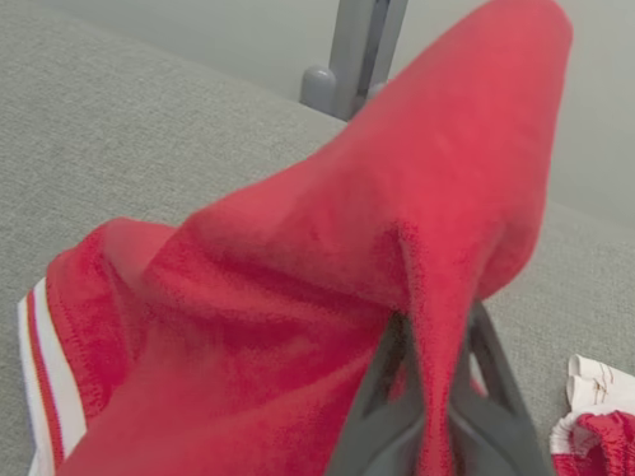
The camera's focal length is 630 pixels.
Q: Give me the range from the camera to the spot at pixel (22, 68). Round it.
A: 40 cm
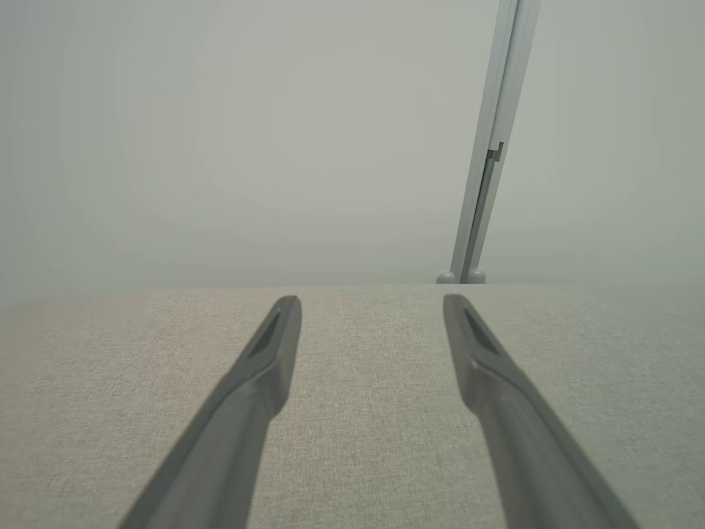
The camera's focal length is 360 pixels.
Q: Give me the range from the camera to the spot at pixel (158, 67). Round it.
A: 56 cm
